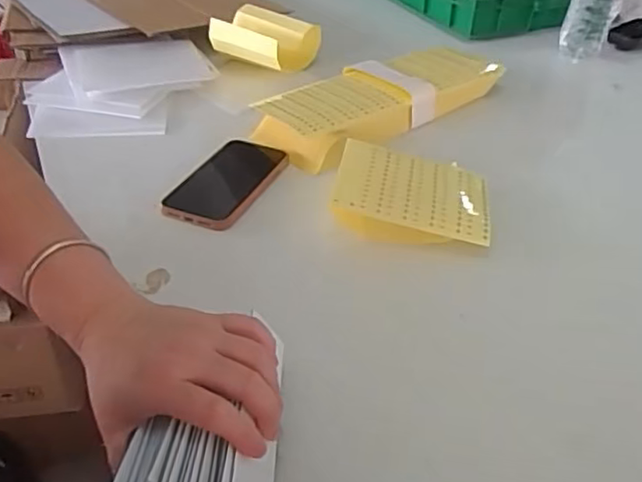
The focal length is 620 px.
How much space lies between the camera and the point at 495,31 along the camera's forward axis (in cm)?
100.8

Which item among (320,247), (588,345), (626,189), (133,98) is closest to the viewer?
(588,345)

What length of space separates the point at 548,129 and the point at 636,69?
263 millimetres

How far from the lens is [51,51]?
88.2 centimetres

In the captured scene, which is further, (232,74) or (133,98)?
(232,74)

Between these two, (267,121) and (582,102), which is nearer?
(267,121)

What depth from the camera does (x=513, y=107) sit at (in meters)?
0.840

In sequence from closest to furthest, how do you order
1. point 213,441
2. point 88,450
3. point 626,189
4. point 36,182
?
point 213,441 → point 36,182 → point 626,189 → point 88,450

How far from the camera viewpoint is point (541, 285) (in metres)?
0.544

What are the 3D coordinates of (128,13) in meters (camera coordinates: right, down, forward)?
(-0.286, -0.337, 0.914)

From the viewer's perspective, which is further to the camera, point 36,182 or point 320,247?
point 320,247

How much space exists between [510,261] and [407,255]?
93 millimetres

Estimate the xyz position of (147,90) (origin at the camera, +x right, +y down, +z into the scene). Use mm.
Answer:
(-225, -194, 798)

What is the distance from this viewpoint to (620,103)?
2.792 ft

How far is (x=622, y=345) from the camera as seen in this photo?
1.700 ft

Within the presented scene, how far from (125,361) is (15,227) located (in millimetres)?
129

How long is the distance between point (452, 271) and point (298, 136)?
0.255m

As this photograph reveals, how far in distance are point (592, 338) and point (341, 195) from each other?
24.6 cm

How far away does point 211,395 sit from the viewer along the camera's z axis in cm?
35.5

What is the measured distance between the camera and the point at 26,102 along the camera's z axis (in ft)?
2.520

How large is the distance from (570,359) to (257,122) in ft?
1.401

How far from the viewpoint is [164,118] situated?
2.473 ft

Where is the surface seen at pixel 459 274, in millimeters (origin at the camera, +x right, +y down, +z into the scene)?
(120, 29, 541)
